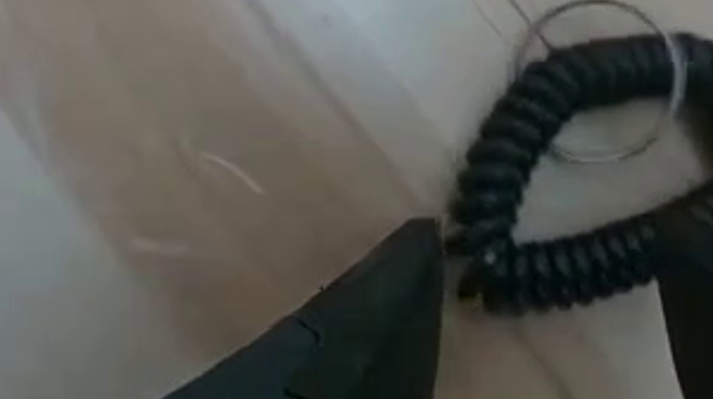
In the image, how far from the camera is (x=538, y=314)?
11.1 cm

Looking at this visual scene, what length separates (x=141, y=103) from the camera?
0.350ft

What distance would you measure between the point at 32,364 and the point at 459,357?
5.5 cm

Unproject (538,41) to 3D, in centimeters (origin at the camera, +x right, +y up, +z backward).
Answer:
(2.7, 2.3, -11.1)

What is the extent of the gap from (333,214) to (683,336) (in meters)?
0.048

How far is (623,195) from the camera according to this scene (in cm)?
11.2

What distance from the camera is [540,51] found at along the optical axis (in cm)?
11.1

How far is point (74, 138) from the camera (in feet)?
0.348

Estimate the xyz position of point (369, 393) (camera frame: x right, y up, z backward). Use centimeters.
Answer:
(0.1, -1.6, -6.8)

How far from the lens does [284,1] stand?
0.108 meters

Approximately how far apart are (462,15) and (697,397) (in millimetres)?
60

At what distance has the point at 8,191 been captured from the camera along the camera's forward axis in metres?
0.106

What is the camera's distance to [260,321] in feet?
0.355

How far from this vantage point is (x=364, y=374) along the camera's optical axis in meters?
0.067

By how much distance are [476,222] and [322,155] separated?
23 millimetres

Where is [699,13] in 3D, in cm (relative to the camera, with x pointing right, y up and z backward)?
(5.4, 2.9, -11.3)
